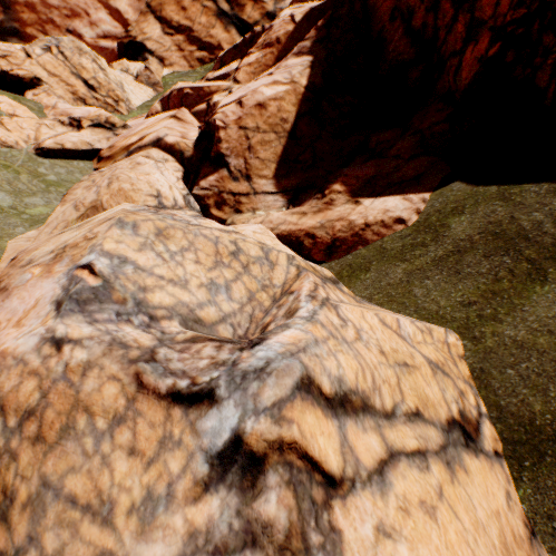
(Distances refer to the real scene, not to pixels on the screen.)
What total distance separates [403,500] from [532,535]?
420cm

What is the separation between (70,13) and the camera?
30898 mm

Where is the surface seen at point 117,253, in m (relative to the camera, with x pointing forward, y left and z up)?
(4.74, 2.19, 0.34)

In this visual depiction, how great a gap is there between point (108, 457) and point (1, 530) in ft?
3.09

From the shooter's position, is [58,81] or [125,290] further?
[58,81]

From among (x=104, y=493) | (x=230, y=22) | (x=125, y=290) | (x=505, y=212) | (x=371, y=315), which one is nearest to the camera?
(x=104, y=493)

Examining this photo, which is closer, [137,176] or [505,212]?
[505,212]

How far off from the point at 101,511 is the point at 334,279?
19.0 ft

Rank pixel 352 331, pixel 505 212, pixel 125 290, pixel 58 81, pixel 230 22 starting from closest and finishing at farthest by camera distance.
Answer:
pixel 125 290, pixel 352 331, pixel 505 212, pixel 58 81, pixel 230 22

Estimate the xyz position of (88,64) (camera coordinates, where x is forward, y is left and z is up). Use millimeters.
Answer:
(24252, 13590, 15337)

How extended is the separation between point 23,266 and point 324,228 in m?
9.09

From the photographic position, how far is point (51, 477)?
302 centimetres

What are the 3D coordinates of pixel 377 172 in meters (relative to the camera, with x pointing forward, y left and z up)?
(13.24, -3.66, 3.96)

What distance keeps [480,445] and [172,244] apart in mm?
6162

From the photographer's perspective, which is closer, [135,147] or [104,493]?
[104,493]

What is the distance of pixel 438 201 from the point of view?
11744 millimetres

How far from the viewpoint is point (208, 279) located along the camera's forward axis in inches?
209

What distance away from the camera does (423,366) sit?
6235 mm

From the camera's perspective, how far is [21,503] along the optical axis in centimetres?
297

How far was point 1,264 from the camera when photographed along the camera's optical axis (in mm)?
11528

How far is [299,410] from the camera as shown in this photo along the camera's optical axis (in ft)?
11.3

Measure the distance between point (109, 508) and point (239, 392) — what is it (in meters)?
1.37

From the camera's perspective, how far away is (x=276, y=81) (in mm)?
15586
